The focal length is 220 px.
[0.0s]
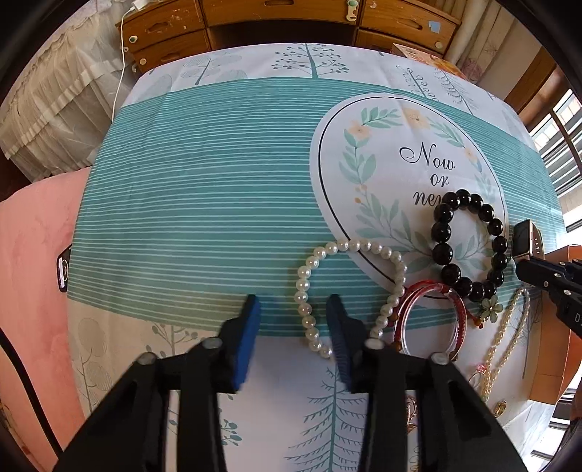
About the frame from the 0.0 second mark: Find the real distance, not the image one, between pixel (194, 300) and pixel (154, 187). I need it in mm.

95 millimeters.

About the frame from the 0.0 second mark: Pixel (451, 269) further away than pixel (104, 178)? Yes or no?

No.

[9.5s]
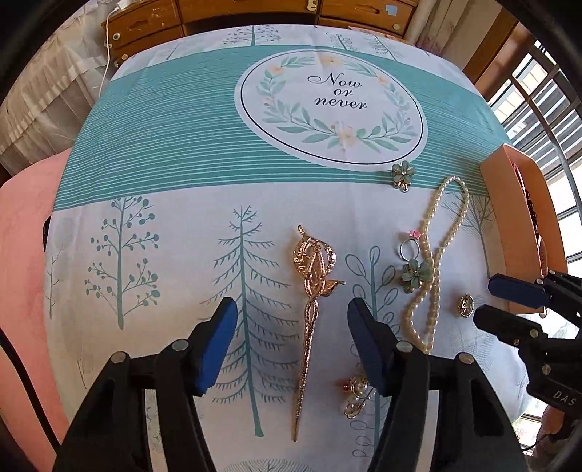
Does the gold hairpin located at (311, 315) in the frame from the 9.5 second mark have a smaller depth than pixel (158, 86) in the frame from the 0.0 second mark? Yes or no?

Yes.

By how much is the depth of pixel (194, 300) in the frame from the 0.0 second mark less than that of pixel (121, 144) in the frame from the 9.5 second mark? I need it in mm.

32 millimeters.

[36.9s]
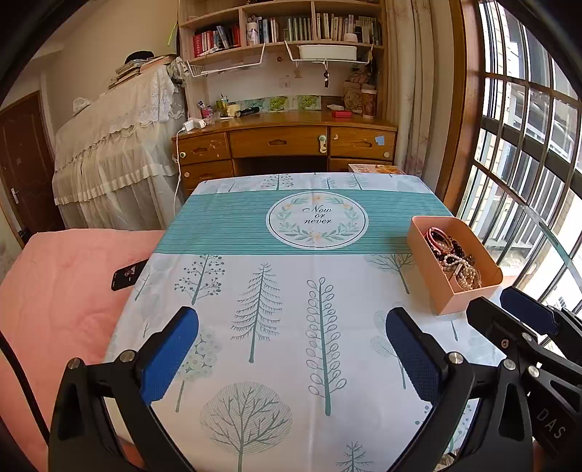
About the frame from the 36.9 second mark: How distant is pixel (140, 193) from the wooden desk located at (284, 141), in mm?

927 millimeters.

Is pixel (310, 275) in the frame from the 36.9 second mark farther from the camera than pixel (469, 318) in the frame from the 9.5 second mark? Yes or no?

Yes.

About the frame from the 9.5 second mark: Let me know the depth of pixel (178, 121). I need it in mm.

168 millimeters.

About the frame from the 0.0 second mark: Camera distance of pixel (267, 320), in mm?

126 millimeters.

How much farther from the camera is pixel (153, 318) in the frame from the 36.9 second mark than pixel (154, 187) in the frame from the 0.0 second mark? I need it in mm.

129 millimeters.

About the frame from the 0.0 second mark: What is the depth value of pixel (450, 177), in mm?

149 millimeters.

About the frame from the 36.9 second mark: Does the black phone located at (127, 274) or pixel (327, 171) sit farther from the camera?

Pixel (327, 171).

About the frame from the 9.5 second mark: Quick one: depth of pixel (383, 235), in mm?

150 millimeters.

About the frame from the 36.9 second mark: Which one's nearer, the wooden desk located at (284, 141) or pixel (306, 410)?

Pixel (306, 410).

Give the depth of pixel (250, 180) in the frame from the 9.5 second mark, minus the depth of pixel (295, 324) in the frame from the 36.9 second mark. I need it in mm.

-116 millimeters.

